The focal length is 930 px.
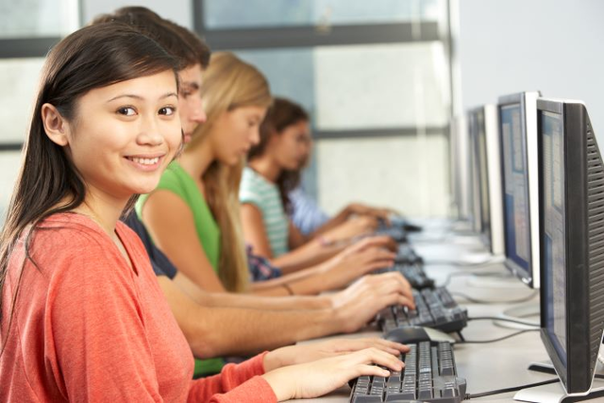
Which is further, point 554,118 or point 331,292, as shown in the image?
point 331,292

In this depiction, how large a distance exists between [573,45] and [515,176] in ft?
4.37

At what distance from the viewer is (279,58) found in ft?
18.0

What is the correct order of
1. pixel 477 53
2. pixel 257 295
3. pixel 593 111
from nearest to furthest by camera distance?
pixel 593 111 → pixel 257 295 → pixel 477 53

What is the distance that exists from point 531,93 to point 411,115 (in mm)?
3868

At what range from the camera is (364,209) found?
4.19 meters

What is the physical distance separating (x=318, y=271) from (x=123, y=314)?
1.45 m

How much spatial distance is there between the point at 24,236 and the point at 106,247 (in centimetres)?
11

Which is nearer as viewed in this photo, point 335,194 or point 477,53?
point 477,53

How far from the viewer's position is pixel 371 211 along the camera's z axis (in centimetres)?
417

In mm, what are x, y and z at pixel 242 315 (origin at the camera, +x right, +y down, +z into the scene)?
(-117, 223, 1808)

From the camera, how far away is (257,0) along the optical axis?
5.48m

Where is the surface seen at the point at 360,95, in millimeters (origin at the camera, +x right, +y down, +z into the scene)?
(348, -623, 5465)

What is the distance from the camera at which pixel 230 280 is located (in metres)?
2.34

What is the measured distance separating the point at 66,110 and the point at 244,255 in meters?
1.21

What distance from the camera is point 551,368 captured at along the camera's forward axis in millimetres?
1390

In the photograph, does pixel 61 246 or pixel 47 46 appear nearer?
pixel 61 246

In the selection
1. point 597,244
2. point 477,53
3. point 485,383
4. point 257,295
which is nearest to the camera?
point 597,244

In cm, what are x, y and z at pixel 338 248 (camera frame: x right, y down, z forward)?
(13, 16, 322)

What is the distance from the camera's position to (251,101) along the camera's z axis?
7.84 ft

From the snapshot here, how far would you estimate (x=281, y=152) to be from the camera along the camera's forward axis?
3.87 m

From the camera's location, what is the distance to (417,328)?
5.26 feet

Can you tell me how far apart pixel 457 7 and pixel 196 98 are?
2.03m
